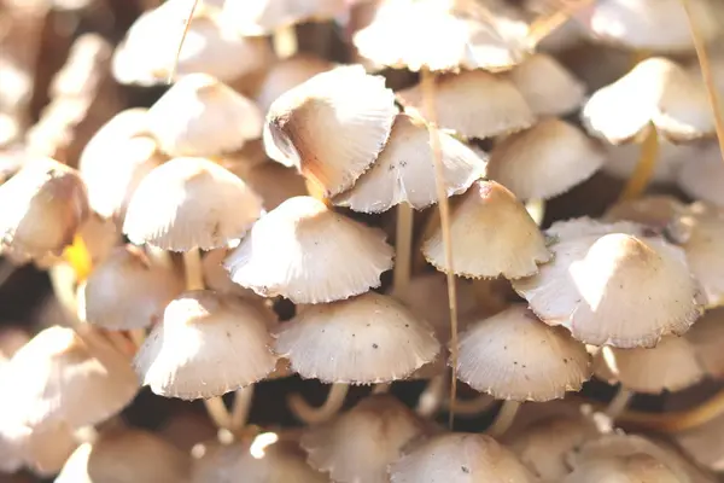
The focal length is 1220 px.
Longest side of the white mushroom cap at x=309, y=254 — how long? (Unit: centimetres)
I'd guess 2.5 centimetres.
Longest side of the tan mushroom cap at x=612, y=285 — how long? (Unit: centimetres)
I'd guess 2.8 centimetres.
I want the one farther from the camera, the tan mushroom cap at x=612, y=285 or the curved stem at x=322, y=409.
The curved stem is deeper.
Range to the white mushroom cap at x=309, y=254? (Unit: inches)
Roughly 7.4 inches.
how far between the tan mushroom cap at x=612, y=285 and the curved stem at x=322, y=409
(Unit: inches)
It comes to 2.3 inches.
